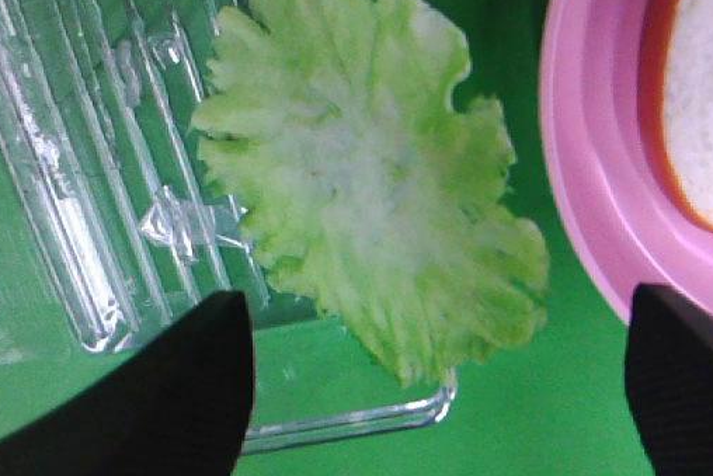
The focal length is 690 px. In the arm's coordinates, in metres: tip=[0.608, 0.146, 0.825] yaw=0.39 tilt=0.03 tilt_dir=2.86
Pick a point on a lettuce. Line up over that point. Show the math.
Lettuce: pixel (372, 186)
Spot straight below the gripper: (437, 256)
Error right in the picture ~ -0.016 m
Error up in the picture ~ 0.009 m
Picture right, in the arm's axes = (cos(yaw), sin(yaw)) = (cos(0.39), sin(0.39)) = (0.925, 0.380)
Picture up, in the arm's axes = (-sin(yaw), cos(yaw)) = (-0.380, 0.925)
Move = error right * picture right + error up * picture up = -0.016 * (0.925, 0.380) + 0.009 * (-0.380, 0.925) = (-0.018, 0.002) m
New position = tip + move = (0.608, 0.146) + (-0.018, 0.002) = (0.590, 0.148) m
Distance to move = sqrt((-0.018)**2 + 0.002**2) = 0.018 m
Already lined up (within 0.02 m)? 0.018 < 0.02, so yes
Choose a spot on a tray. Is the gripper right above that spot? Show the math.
Tray: pixel (110, 238)
Spot straight below the gripper: (437, 256)
Error right in the picture ~ -0.102 m
Error up in the picture ~ -0.029 m, ignoring height (the point only appears above the landing spot because of the viewpoint)
Picture right, in the arm's axes = (cos(yaw), sin(yaw)) = (cos(0.39), sin(0.39)) = (0.925, 0.380)
Picture up, in the arm's axes = (-sin(yaw), cos(yaw)) = (-0.380, 0.925)
Move = error right * picture right + error up * picture up = -0.102 * (0.925, 0.380) + (-0.029) * (-0.380, 0.925) = (-0.083, -0.066) m
New position = tip + move = (0.608, 0.146) + (-0.083, -0.066) = (0.525, 0.080) m
Distance to move = sqrt((-0.083)**2 + (-0.066)**2) = 0.106 m
Lined up (within 0.02 m)? 0.106 >= 0.02, so no
